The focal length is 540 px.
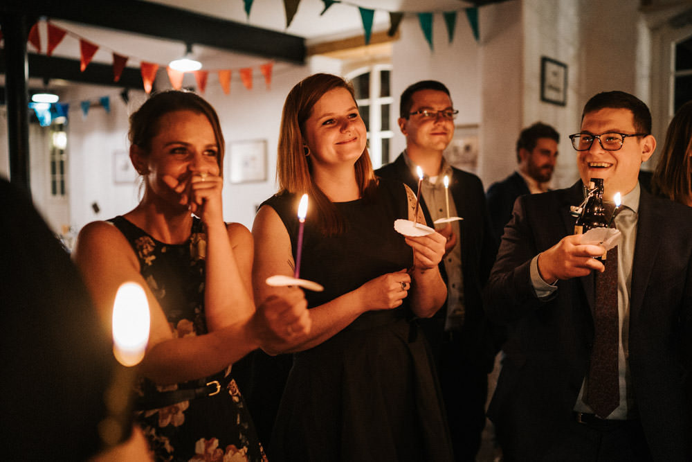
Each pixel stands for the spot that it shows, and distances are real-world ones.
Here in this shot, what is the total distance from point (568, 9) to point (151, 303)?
5706 mm

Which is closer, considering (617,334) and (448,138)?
(617,334)

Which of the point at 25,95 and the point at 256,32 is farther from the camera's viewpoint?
the point at 256,32

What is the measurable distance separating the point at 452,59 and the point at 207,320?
497cm

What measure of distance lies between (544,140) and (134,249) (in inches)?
139

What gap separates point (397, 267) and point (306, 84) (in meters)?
0.64

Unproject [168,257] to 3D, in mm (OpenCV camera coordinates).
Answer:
(-414, 61, 1263)

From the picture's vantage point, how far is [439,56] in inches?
223

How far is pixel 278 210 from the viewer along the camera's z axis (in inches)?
63.4

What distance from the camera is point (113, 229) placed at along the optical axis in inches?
46.8

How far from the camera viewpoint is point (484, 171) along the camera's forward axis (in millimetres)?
5273

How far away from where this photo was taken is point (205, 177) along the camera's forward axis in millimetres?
1207

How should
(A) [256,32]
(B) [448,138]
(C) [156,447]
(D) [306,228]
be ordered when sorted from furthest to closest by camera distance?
(A) [256,32] → (B) [448,138] → (D) [306,228] → (C) [156,447]

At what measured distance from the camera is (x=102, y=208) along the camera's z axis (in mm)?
11195

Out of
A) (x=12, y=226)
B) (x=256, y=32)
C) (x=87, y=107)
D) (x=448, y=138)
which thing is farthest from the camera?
(x=87, y=107)

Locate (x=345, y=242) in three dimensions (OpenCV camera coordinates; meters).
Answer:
(0.00, 0.04, 1.64)

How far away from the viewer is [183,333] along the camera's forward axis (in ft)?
4.03

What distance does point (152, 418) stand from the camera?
1.17 m

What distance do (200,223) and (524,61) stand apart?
4400 millimetres

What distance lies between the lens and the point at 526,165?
4.13 meters

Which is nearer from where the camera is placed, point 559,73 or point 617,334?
point 617,334

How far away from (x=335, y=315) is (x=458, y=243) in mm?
1207

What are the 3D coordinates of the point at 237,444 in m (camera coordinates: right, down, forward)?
(-0.25, 0.49, 1.25)
